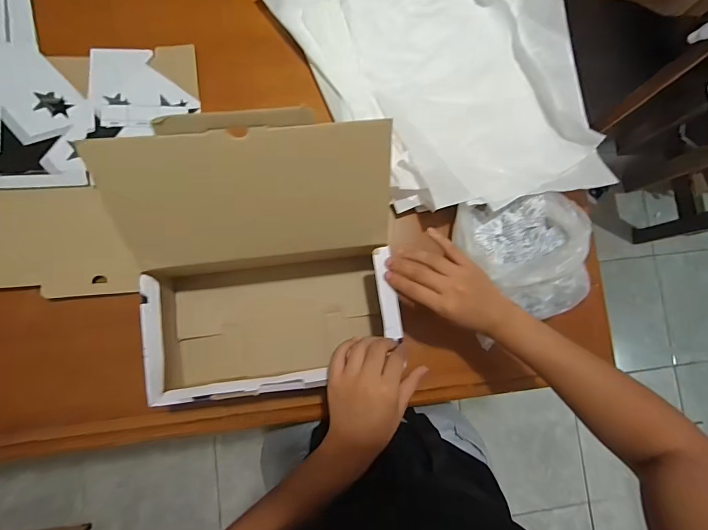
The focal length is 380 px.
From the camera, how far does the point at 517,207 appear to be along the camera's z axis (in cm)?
51.5

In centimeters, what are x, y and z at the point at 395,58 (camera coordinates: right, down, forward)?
(5.9, -29.8, 54.5)

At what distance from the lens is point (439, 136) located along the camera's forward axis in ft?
1.723

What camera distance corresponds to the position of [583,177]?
0.514 meters

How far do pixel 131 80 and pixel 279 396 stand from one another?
1.572 feet

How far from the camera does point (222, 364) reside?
0.502m

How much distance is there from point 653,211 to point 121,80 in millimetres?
1640

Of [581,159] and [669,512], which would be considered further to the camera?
[581,159]

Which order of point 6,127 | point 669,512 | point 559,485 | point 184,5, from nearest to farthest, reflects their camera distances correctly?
1. point 669,512
2. point 6,127
3. point 184,5
4. point 559,485

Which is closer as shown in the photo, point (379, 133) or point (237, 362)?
point (379, 133)

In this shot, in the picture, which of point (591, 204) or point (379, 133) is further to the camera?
point (591, 204)

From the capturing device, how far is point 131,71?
20.62 inches

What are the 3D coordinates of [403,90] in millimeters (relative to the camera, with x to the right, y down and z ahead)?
(71, -250, 541)

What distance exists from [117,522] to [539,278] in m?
1.348

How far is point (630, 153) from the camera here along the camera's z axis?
1.356 metres

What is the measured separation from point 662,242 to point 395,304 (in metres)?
1.345

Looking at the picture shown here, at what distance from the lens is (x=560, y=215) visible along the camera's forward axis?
1.596 ft

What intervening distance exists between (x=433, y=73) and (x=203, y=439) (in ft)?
3.978

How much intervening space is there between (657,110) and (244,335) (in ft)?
4.704

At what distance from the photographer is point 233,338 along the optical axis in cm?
50.6

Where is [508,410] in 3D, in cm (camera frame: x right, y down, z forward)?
(51.3, 48.5, 125.6)

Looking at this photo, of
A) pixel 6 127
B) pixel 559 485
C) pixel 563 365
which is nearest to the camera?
pixel 563 365

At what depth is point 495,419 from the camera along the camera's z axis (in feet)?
4.120
